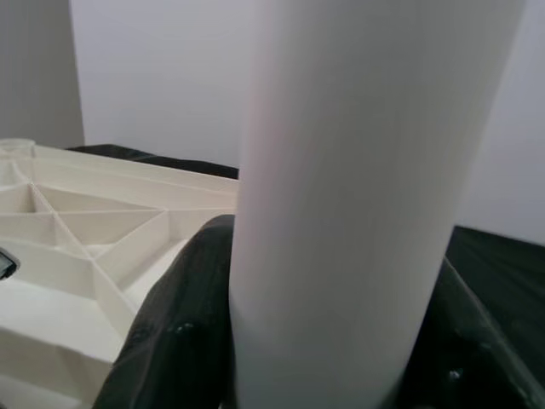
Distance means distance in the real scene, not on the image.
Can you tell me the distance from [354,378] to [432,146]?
0.041 metres

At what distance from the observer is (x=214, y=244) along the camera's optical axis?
0.066 meters

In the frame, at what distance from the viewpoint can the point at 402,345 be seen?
56 millimetres

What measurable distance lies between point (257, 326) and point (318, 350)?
0.035 ft

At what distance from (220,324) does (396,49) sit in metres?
0.053

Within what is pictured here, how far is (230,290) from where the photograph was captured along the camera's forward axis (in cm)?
6.0

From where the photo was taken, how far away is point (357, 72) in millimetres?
57

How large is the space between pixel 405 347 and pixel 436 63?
4.7cm

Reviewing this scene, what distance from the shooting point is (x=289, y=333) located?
5.5 cm

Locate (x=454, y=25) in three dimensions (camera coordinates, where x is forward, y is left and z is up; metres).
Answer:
(0.053, -0.028, 0.027)

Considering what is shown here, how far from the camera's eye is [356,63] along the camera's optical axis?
0.056 m

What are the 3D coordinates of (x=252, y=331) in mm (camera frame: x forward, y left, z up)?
(58, 3, -22)

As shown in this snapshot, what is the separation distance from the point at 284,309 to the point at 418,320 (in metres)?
0.023

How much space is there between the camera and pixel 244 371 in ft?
0.192

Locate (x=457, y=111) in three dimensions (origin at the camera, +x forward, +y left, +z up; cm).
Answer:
(5.9, -3.2, 1.6)

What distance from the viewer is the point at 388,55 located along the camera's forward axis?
0.055m

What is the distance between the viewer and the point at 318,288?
0.053 metres
